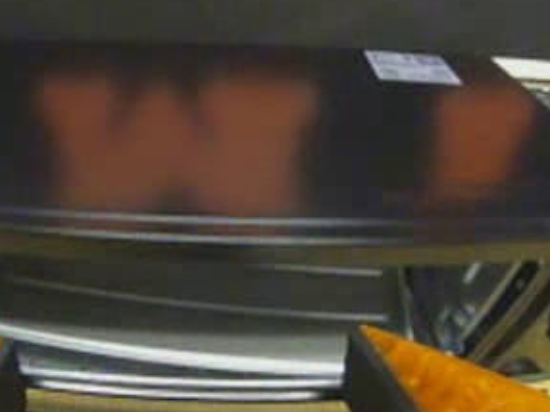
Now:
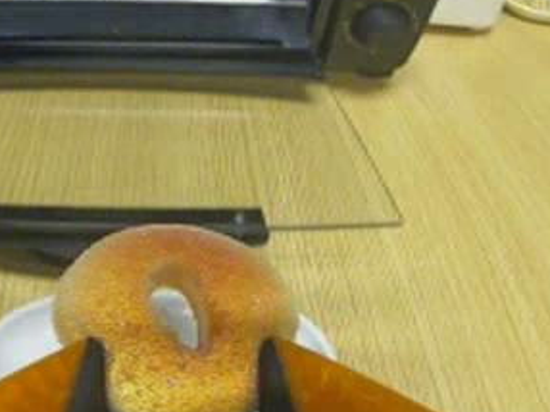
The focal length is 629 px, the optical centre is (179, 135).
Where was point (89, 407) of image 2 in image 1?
on the gripper
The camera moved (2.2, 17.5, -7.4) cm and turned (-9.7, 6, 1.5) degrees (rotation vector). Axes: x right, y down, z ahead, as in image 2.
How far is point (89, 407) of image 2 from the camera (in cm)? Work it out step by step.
Match in image 1: it moves with the camera, so can't triangulate
Estimated depth ≈ 11.5 cm
